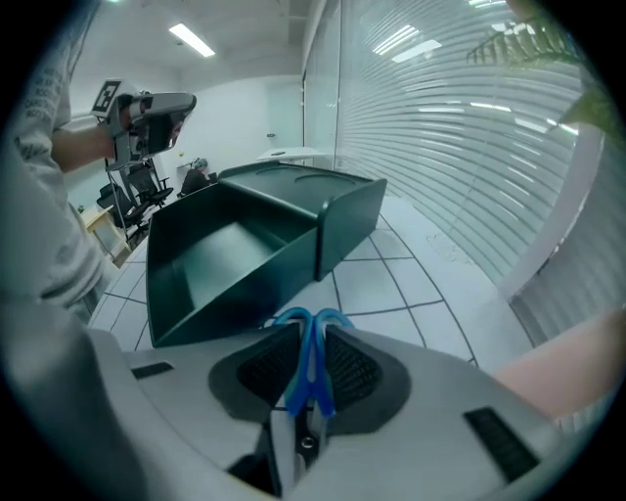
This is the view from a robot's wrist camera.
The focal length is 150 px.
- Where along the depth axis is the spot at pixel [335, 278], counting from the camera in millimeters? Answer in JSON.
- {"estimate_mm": 157}
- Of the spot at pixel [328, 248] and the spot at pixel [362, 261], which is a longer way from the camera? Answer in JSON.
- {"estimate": "spot at pixel [362, 261]"}
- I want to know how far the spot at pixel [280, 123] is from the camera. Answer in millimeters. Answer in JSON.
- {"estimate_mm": 2921}
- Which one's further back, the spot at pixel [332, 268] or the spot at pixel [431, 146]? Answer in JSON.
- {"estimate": "spot at pixel [431, 146]"}
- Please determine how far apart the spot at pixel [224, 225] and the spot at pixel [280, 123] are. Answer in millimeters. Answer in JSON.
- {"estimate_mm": 4146}
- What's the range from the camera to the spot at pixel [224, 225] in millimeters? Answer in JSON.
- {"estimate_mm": 240}
